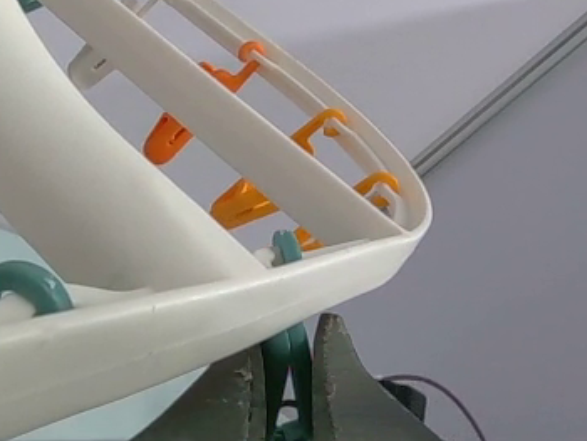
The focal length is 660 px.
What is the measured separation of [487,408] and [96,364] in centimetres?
91.9

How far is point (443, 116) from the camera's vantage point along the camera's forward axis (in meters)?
1.065

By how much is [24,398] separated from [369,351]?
39.84 inches

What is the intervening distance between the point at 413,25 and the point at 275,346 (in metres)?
0.843

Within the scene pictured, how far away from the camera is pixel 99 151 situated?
11.6 cm

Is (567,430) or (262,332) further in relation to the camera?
(567,430)

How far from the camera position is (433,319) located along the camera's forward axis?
1.022 m

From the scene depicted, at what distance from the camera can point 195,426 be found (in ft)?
0.275

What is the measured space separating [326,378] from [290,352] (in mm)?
17

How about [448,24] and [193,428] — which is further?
[448,24]

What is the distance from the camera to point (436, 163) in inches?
44.11

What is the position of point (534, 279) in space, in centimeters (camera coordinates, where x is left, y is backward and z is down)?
(-35.4, -95.4, 8.7)

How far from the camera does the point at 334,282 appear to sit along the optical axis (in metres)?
0.137

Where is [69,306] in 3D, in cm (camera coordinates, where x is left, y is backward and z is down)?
(3.1, -9.0, 1.2)

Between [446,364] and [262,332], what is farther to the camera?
[446,364]

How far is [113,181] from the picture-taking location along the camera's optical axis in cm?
11.4

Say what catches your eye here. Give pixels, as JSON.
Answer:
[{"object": "teal peg", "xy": [292, 438]}]

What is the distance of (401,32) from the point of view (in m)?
0.897
